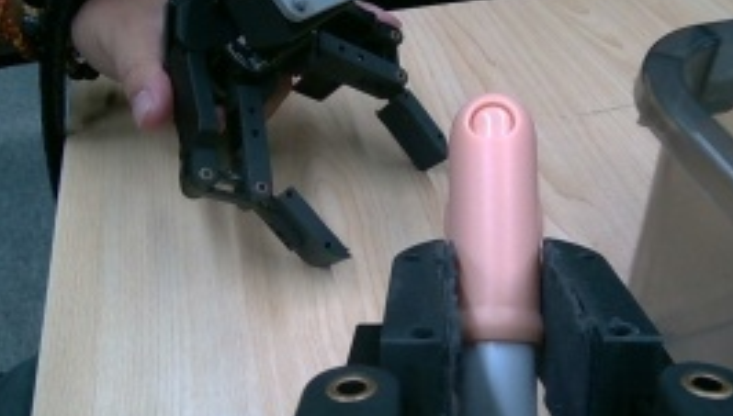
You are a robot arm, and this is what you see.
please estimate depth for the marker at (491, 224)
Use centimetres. 10.1 cm.
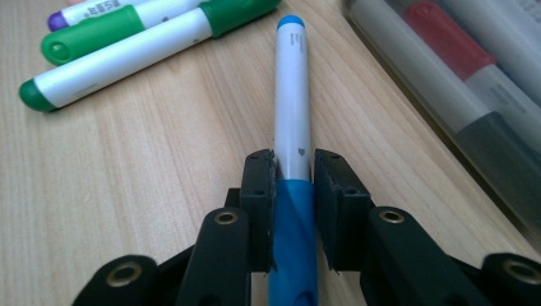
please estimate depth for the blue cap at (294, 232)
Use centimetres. 8.1 cm.
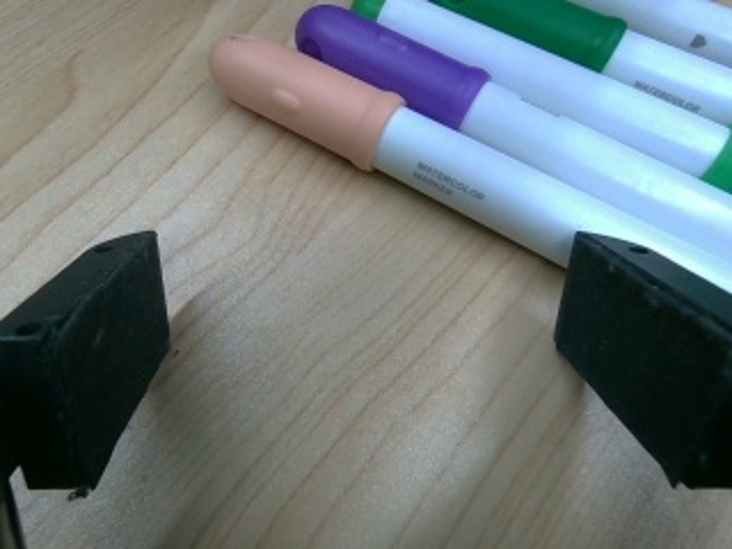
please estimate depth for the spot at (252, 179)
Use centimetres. 11.5 cm.
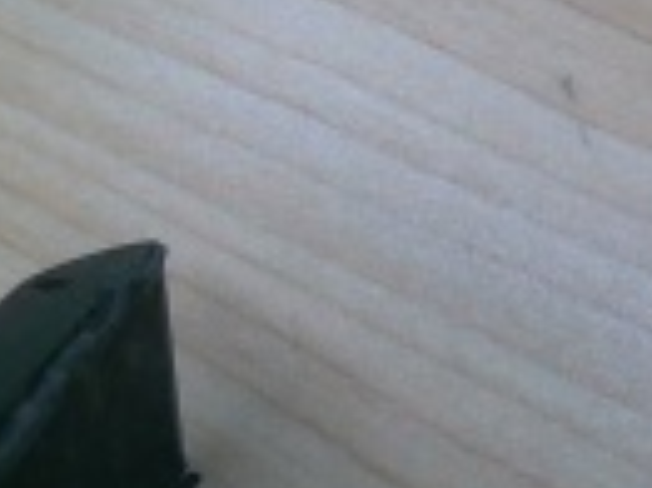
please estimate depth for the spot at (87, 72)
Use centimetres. 13.0 cm.
